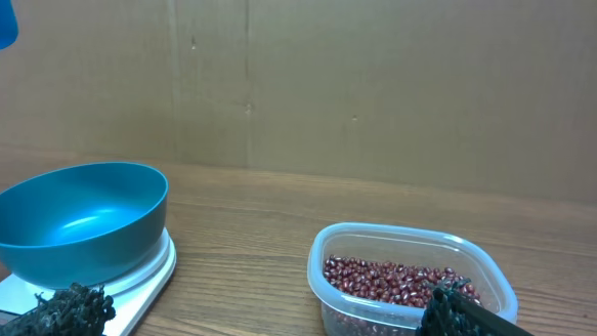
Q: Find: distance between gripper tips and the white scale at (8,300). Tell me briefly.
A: The fingertips are 328 mm from the white scale.
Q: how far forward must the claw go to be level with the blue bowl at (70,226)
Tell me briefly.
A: About 247 mm.
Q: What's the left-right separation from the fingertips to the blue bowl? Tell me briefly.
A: 225 mm left to line up with the blue bowl.
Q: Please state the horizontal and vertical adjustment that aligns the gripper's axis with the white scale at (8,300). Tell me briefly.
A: Move 241 mm left and 156 mm down.
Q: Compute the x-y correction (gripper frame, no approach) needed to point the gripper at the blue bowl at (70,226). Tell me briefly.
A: You'd move 225 mm left and 131 mm down.
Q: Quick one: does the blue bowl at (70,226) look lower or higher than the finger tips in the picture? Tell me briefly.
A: In the picture, the blue bowl at (70,226) appears higher than the finger tips.
